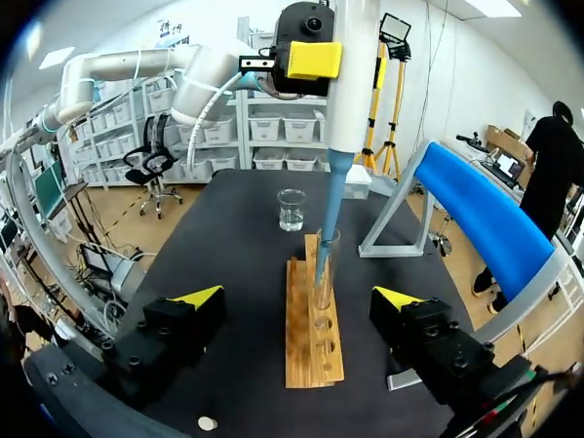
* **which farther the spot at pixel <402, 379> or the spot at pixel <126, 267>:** the spot at pixel <126, 267>
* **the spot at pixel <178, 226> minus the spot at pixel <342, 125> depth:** 38.6cm
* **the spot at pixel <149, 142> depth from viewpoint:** 169.4cm
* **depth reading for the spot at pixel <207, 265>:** 40.0cm
